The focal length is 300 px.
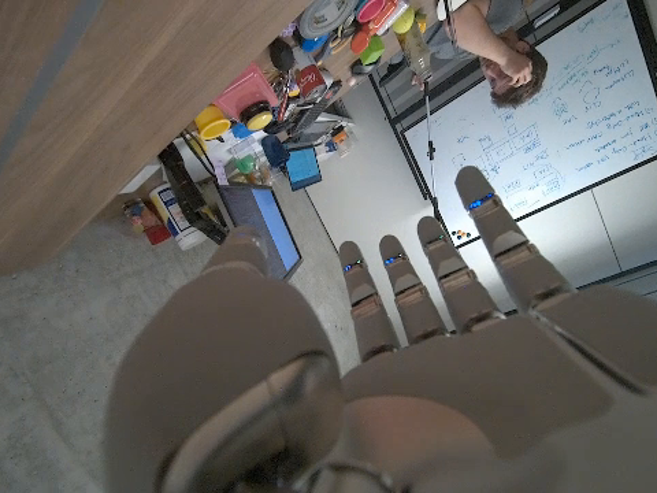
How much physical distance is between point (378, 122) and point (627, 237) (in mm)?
1780

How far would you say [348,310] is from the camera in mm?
2370

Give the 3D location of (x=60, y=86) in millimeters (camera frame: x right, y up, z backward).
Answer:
(-332, 182, -414)

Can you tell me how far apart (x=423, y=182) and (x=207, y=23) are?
1680 mm

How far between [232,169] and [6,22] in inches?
37.04

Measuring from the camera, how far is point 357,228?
246.0 cm

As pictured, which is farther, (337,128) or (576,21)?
(337,128)

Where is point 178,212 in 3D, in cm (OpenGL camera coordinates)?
(-52.2, 10.5, -111.6)

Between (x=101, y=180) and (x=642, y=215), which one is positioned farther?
(x=642, y=215)

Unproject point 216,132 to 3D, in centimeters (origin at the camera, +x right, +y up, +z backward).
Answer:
(-29.3, 27.8, -84.7)

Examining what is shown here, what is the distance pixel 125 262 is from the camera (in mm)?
1149

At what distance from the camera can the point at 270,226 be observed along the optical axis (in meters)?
1.27

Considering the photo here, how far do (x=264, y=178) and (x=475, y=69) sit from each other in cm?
130.9

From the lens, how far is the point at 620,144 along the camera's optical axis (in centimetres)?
152.3

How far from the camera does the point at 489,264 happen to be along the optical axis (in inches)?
84.83

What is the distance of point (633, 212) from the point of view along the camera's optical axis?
1.79 metres

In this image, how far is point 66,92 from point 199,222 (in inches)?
22.61

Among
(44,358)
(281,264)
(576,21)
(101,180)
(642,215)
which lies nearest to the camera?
(101,180)

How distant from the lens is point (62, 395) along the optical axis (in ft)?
2.84

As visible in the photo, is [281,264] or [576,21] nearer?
[281,264]

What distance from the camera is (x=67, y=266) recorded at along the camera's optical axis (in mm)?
1005

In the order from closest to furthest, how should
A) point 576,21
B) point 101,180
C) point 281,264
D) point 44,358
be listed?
point 101,180 → point 44,358 → point 281,264 → point 576,21

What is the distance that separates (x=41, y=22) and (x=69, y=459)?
37.30 inches
